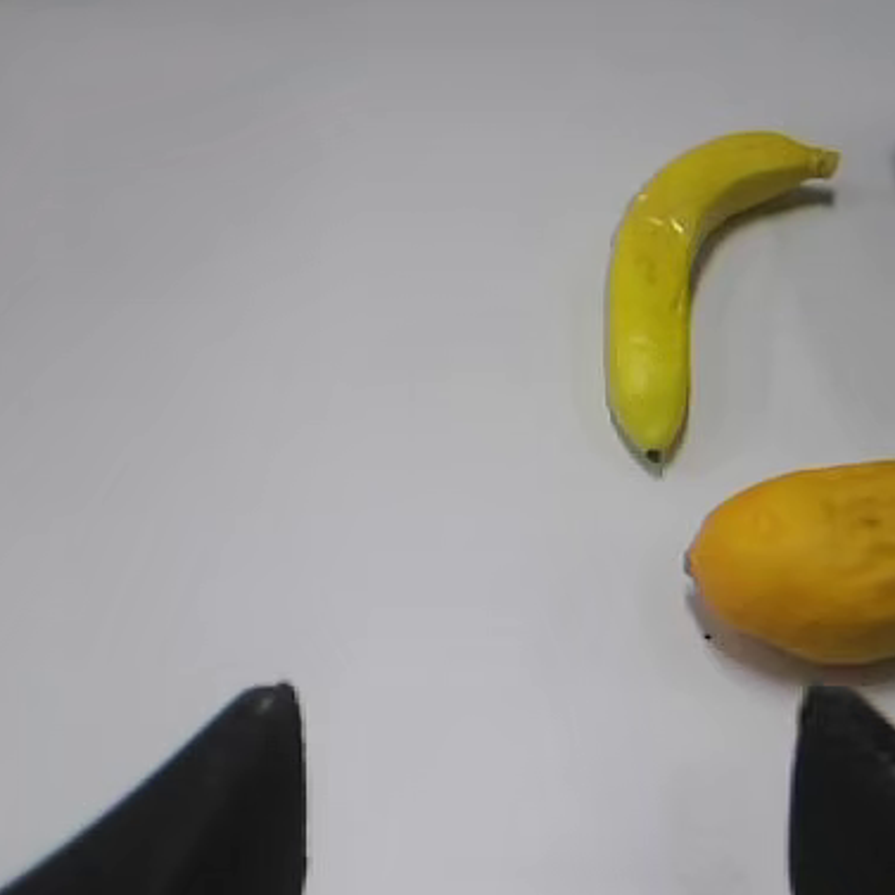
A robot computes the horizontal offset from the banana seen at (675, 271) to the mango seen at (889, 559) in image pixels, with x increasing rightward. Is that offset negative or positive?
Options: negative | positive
positive
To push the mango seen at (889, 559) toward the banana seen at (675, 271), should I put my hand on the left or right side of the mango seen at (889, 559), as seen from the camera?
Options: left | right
right
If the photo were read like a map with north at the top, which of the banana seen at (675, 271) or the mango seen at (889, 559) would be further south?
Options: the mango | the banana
the mango
